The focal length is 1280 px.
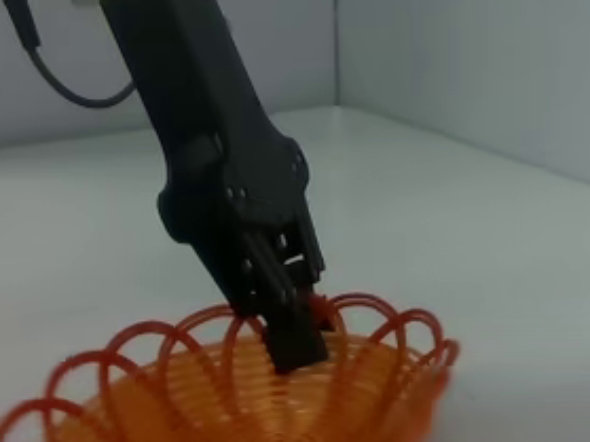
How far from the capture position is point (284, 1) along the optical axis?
102.9 cm

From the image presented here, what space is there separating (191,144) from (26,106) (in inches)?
22.73

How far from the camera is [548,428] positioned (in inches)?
18.50

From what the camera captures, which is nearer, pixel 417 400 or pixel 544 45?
pixel 417 400

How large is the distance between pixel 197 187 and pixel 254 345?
0.089 metres

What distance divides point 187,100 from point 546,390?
20.2cm

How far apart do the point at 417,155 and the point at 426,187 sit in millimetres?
87

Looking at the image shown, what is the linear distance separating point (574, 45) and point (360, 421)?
1.350 ft

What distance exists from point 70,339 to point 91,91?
1.388 feet

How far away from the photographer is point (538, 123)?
82.9 cm

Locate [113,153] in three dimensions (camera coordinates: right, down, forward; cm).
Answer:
(-12.9, -4.8, 91.2)

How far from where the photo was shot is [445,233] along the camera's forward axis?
2.306ft

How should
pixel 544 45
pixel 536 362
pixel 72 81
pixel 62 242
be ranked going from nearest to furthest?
1. pixel 536 362
2. pixel 62 242
3. pixel 544 45
4. pixel 72 81

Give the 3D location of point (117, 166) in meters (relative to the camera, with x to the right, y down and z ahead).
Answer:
(-0.121, -0.038, 0.877)

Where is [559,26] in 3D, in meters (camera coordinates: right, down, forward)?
(0.166, -0.122, 0.793)

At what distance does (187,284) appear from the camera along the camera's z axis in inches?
24.95

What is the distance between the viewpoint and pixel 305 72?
1.053m

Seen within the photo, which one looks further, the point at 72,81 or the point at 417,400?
the point at 72,81

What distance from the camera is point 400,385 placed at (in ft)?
1.463

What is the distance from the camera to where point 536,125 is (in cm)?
83.2

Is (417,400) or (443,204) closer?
(417,400)

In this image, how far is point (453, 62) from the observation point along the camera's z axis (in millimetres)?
909

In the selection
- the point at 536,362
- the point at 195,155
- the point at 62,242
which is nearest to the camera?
the point at 195,155
